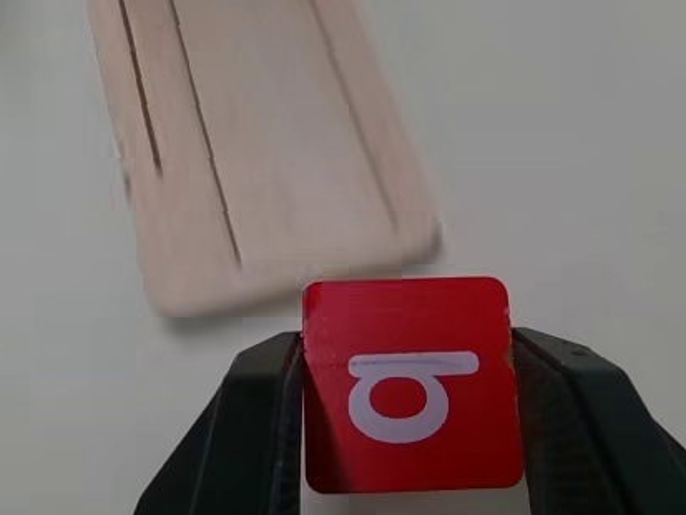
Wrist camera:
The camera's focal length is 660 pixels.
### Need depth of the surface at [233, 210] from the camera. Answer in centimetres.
roughly 14.0 centimetres

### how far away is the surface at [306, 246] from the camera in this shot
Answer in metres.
roughly 0.138 metres

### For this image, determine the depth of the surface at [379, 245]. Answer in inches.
roughly 5.5 inches

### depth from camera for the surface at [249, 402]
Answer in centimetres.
roughly 7.6 centimetres

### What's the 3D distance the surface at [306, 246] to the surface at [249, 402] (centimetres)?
roughly 6.5 centimetres

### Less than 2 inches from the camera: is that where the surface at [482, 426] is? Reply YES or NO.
NO

